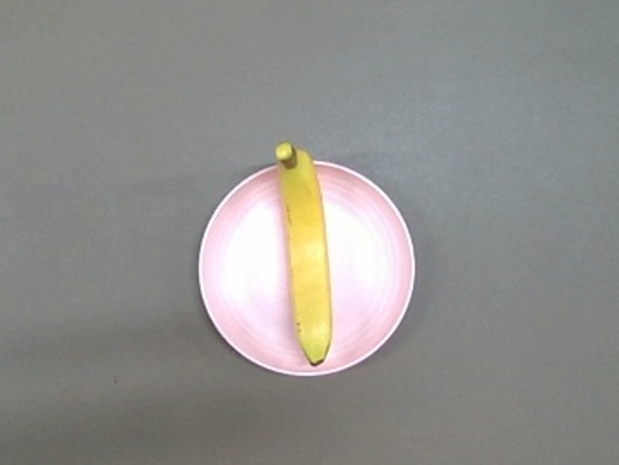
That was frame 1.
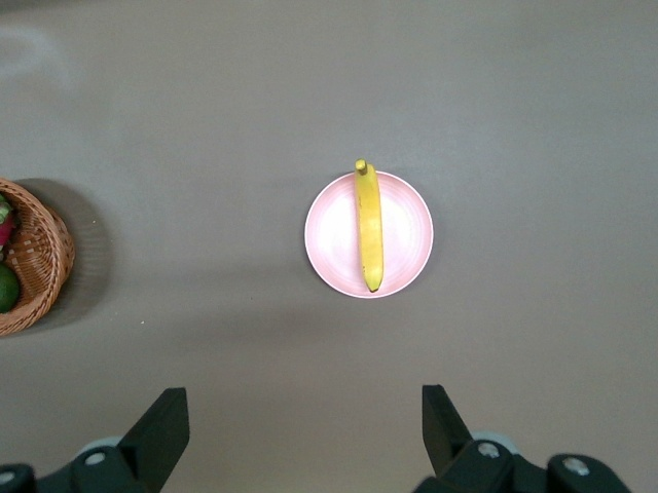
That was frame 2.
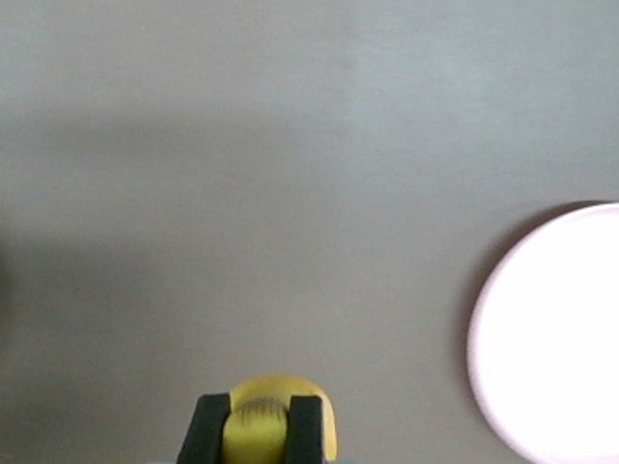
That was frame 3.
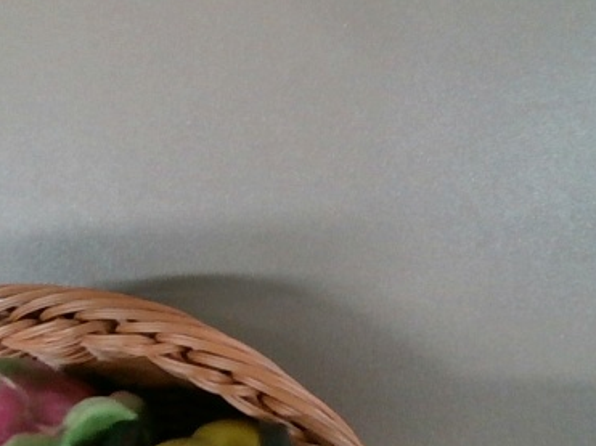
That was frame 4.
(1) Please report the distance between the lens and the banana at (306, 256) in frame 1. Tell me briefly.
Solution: Estimated at 57.5 cm.
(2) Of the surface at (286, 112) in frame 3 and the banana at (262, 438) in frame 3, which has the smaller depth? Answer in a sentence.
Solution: That would be the banana at (262, 438) in frame 3.
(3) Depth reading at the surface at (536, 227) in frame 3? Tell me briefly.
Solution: Roughly 47.2 cm.
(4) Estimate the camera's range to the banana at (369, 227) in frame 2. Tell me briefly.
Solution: About 57.6 cm.
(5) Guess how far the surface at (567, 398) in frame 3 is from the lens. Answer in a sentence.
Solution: It's 48.5 cm away.
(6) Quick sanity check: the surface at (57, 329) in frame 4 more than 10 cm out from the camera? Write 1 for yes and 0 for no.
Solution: 1
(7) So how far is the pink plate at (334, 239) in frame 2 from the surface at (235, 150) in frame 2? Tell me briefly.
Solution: Close to 21.0 cm.
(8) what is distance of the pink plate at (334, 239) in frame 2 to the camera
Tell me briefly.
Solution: Roughly 62.5 cm.
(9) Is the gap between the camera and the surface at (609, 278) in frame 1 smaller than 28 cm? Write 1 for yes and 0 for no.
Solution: 0
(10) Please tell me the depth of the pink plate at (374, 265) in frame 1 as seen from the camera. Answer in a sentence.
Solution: I'd say 61.7 cm.
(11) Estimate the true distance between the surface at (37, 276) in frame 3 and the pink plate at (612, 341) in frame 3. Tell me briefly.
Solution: Around 40.5 cm.
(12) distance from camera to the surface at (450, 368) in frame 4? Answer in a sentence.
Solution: I'd say 22.0 cm.
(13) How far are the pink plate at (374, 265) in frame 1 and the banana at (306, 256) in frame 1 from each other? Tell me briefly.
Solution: approx 7.7 cm
